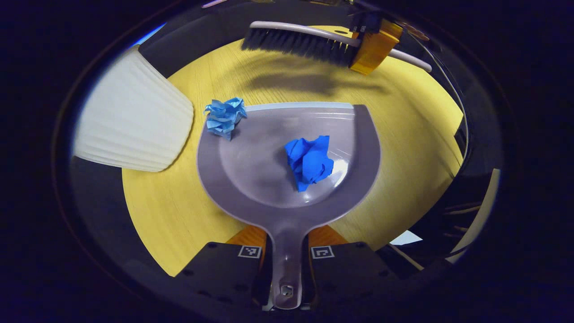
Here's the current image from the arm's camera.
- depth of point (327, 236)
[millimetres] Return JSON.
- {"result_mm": 91}
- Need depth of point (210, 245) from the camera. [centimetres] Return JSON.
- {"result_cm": 7.0}
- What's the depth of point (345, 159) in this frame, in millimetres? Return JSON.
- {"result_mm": 139}
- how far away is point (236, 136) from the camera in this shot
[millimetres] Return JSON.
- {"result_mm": 145}
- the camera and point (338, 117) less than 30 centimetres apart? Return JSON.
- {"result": true}
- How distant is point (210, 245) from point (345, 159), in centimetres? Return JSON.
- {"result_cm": 14.8}
